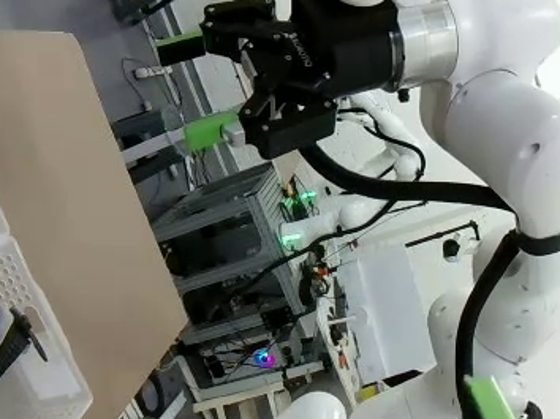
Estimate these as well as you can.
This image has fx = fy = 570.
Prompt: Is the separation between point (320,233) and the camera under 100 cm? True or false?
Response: false

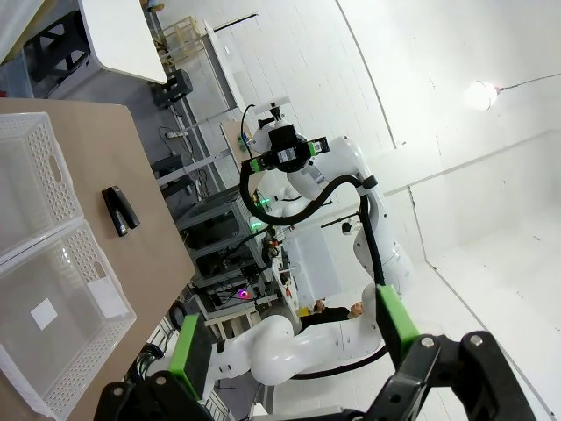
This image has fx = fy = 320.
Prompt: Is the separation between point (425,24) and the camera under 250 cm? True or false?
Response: false

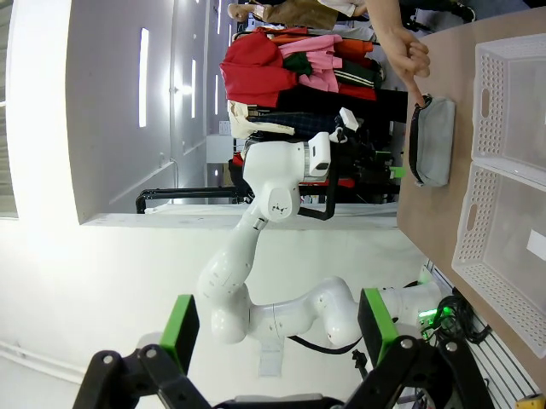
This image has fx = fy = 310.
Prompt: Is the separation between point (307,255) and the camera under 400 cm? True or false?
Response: true

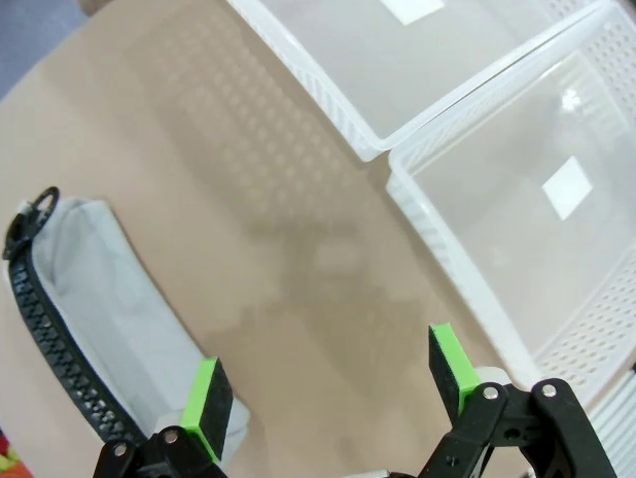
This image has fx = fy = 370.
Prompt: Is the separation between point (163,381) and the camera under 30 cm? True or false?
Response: true

